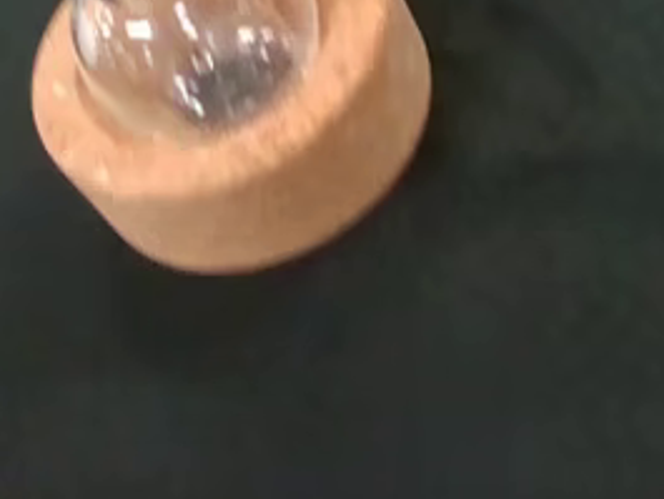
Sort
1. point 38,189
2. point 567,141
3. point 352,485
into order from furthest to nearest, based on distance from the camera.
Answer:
1. point 38,189
2. point 567,141
3. point 352,485

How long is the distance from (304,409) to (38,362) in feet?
0.199

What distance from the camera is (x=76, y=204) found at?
335 mm

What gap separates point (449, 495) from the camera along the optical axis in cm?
27.3

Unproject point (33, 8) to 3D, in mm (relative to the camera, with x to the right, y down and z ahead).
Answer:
(-73, -59, 372)

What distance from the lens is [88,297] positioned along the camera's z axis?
0.322 m

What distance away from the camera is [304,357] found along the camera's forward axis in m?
0.297

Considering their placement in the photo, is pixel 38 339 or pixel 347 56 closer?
pixel 347 56

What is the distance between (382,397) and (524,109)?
0.220 feet

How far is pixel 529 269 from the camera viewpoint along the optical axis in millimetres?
290

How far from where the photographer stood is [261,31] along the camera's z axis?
0.303 metres

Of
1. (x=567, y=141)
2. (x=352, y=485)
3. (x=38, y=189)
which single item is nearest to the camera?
(x=352, y=485)

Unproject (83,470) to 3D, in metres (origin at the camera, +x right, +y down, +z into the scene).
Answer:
(-0.047, 0.042, 0.301)

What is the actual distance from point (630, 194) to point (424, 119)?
48 millimetres

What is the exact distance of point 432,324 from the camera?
0.291 m

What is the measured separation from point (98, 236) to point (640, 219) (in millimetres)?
115

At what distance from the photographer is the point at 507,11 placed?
0.323 metres

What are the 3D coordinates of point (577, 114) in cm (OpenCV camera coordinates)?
(4.9, -2.7, 30.4)

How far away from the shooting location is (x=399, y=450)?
0.281 metres

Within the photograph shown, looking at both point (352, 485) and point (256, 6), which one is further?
point (256, 6)

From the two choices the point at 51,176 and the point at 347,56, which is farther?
the point at 51,176

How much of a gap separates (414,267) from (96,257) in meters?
0.071
